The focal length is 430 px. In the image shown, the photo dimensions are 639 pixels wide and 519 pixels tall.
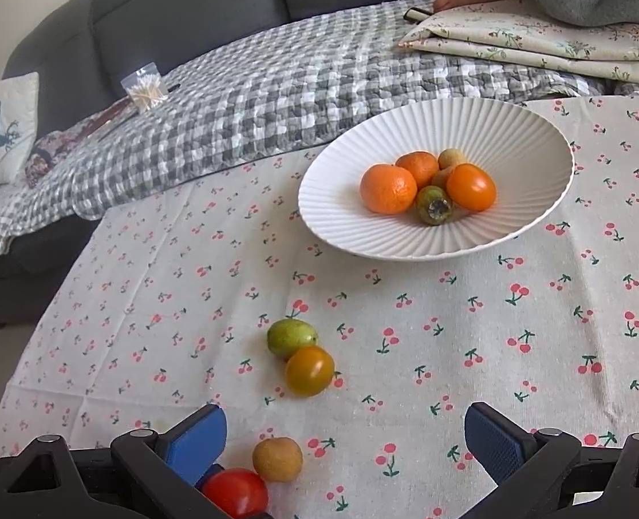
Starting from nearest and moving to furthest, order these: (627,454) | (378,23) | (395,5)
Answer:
(627,454) < (378,23) < (395,5)

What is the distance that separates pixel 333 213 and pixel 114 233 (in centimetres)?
37.6

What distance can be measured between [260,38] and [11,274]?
32.70 inches

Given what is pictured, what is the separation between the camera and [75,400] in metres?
0.35

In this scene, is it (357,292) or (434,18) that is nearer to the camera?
(357,292)

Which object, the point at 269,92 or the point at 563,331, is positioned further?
the point at 269,92

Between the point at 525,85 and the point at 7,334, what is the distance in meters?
1.68

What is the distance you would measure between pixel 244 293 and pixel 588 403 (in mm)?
269

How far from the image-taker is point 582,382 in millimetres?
194

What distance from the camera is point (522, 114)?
329mm

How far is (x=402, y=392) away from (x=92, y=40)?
1.35 metres

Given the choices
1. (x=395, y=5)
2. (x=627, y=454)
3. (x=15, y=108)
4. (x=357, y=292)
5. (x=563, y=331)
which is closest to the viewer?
(x=627, y=454)

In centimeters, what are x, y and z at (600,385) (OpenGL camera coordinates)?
(15.2, -6.5, -18.7)

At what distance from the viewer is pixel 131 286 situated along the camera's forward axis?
17.30 inches

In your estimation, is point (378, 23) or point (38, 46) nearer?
point (378, 23)

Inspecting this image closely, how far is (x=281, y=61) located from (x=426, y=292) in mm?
478

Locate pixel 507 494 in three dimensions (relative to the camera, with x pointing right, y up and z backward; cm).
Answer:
(3.2, -4.0, -6.0)

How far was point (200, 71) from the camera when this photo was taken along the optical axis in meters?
0.82

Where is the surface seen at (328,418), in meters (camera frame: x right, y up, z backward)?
(0.005, -0.095, -0.244)

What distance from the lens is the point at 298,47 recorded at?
670 mm

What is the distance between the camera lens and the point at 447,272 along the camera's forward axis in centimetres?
29.0

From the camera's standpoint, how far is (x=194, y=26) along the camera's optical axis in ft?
3.08

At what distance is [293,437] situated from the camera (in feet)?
0.80
